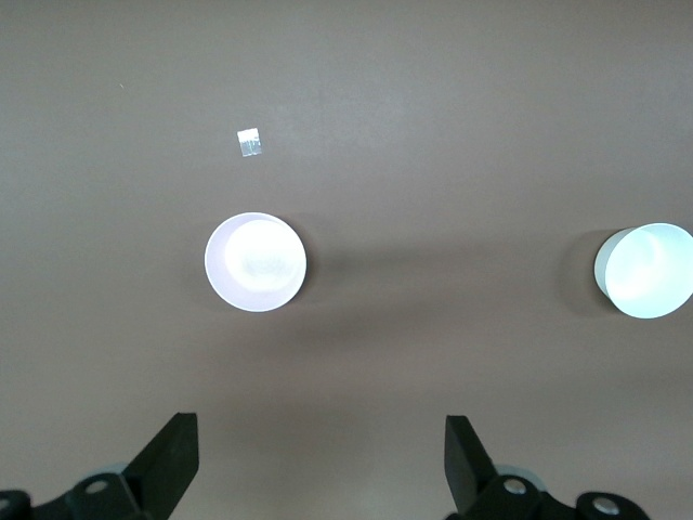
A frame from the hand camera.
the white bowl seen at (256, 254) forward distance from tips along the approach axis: 37 centimeters.
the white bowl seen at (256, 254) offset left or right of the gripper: 11 centimeters to the left.
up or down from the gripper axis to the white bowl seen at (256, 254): Up.
